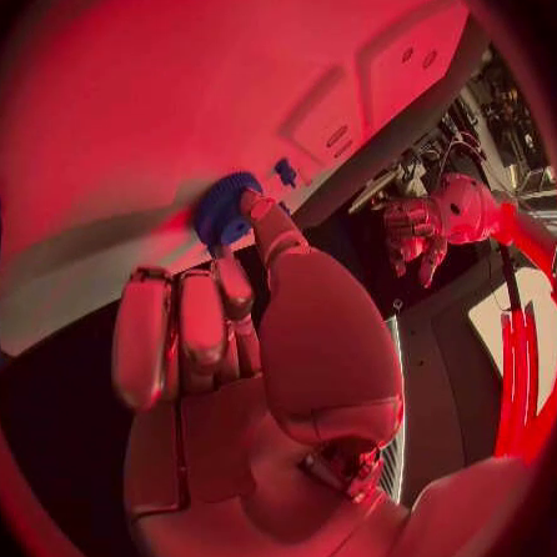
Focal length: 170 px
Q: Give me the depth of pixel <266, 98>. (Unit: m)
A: In camera coordinates, pixel <266, 98> has a depth of 0.07 m.
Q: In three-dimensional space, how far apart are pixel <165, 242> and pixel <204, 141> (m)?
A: The straight-line distance between pixel <165, 242> and pixel <204, 141> is 0.08 m.
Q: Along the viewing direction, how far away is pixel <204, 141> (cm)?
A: Measured from the camera, pixel <204, 141> is 7 cm away.
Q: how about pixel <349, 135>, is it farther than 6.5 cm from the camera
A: Yes.
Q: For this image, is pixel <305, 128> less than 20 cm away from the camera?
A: Yes.
